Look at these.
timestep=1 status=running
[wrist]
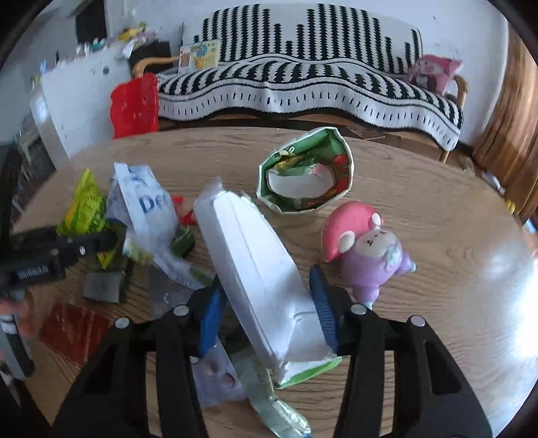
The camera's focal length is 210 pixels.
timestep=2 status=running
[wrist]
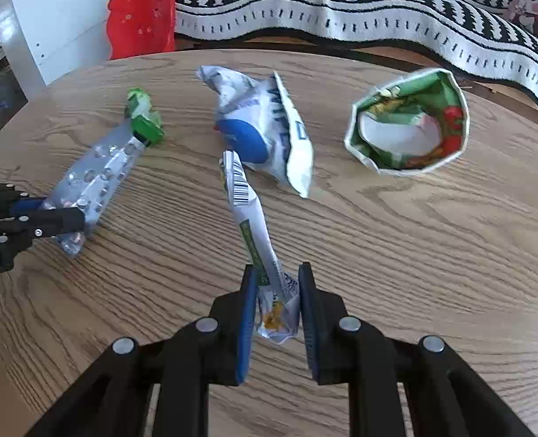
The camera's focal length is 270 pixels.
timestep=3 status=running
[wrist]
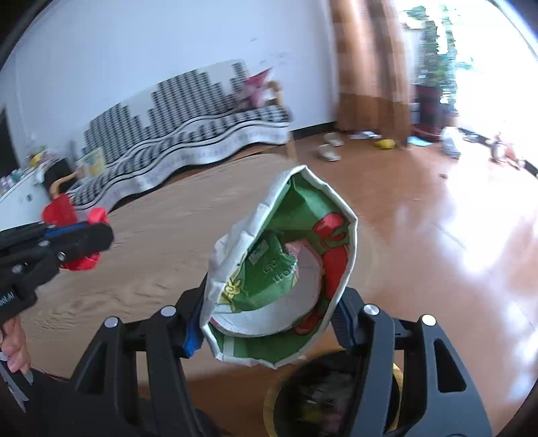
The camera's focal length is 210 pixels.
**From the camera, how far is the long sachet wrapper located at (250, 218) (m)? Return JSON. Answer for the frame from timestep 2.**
{"estimate_m": 0.101}

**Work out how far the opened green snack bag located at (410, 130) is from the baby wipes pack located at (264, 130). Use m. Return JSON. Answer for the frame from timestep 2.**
{"estimate_m": 0.096}

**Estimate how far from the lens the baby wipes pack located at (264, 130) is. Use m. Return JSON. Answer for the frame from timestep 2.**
{"estimate_m": 0.156}

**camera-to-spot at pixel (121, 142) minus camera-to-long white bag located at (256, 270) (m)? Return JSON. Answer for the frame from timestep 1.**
{"estimate_m": 0.265}

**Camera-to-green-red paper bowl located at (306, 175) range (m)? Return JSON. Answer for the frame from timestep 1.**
{"estimate_m": 0.173}

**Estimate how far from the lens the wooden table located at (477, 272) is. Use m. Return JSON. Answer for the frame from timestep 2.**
{"estimate_m": 0.135}

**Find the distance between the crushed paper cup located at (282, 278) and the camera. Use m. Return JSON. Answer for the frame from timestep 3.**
{"estimate_m": 0.088}

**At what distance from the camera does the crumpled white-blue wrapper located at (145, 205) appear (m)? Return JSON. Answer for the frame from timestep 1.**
{"estimate_m": 0.130}

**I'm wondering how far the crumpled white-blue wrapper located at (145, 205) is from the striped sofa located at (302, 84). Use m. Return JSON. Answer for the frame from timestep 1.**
{"estimate_m": 0.740}

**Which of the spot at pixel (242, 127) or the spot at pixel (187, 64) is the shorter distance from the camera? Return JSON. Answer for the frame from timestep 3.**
{"estimate": "spot at pixel (242, 127)"}

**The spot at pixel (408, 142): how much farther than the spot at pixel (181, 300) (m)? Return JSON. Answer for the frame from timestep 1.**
{"estimate_m": 0.609}

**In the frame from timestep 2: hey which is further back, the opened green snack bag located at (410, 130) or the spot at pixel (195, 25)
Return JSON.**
{"estimate": "spot at pixel (195, 25)"}

